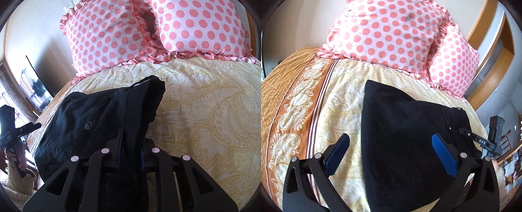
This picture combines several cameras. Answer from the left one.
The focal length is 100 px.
camera depth of the round dark button at (88, 126): 152 mm.
real distance the round dark button at (88, 126) to the surface at (113, 169): 108 mm.
the surface at (203, 101) depth from viewpoint: 139 mm.
the surface at (133, 95) vs the surface at (189, 62) nearer: The surface at (133, 95).
depth of the surface at (113, 169): 60 mm.
camera range to the surface at (56, 86): 903 mm.
the surface at (180, 123) to the surface at (133, 95) dist: 80 mm.
estimated depth of the surface at (180, 123): 132 mm.
